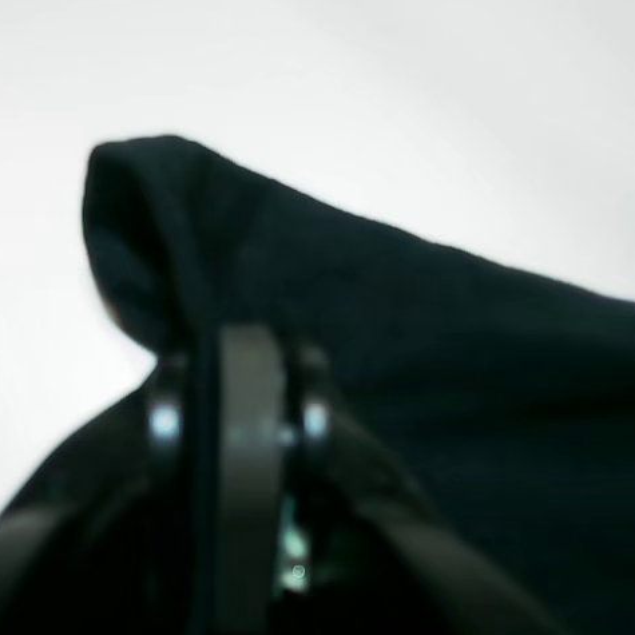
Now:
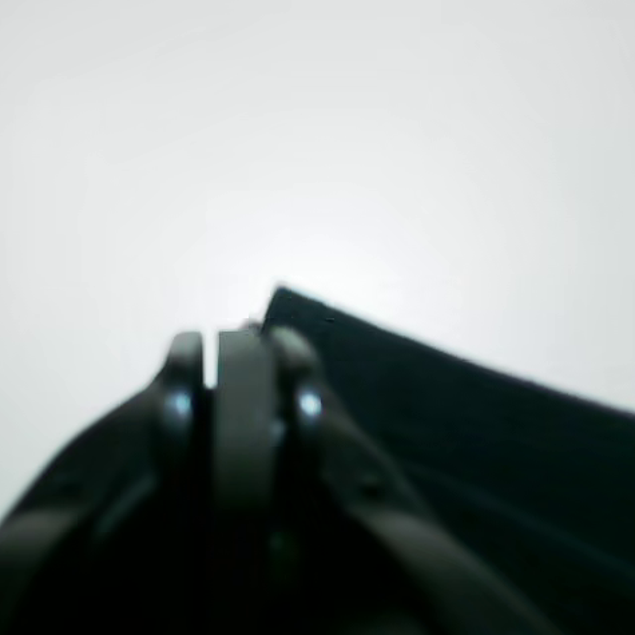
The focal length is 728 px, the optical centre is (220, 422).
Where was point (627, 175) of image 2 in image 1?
out of view
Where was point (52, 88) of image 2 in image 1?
out of view
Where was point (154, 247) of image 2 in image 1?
out of view
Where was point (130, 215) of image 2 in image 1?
out of view
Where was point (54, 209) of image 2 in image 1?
out of view
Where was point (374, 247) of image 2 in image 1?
out of view
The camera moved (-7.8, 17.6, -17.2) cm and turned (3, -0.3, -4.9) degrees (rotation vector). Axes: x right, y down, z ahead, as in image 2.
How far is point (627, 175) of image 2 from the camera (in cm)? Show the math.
In image 1: out of view, so can't triangulate
Estimated depth ≈ 25.1 cm
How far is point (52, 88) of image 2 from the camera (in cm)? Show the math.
In image 1: out of view, so can't triangulate
Estimated depth ≈ 27.7 cm
